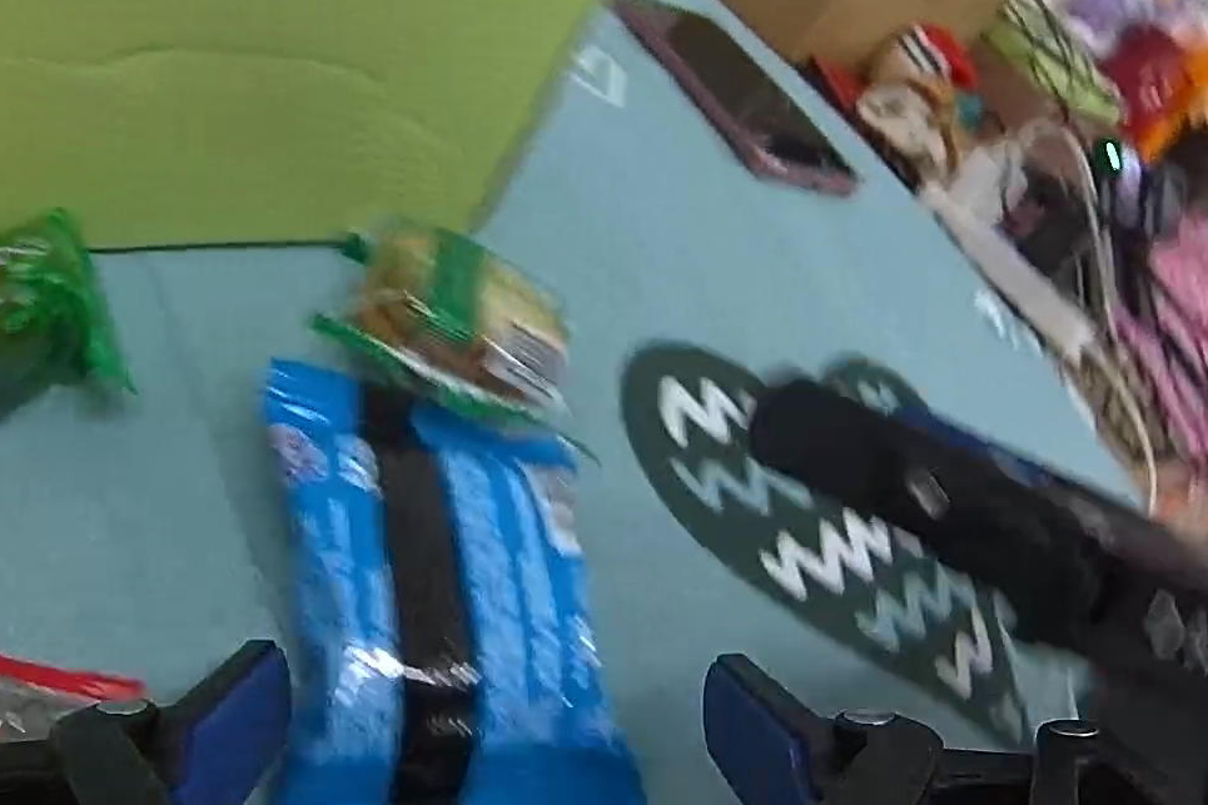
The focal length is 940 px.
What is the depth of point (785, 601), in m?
0.229
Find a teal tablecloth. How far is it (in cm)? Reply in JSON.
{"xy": [137, 518], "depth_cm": 17.2}
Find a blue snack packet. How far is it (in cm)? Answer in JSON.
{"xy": [437, 619], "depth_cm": 15.8}
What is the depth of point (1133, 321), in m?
0.832
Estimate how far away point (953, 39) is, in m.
0.802
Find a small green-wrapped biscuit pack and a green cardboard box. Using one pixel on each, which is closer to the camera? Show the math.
Small green-wrapped biscuit pack: at (456, 318), depth ≈ 19.1 cm
Green cardboard box: at (24, 80), depth ≈ 16.1 cm
Depths: 16.1 < 19.1
Closer to the camera: green cardboard box
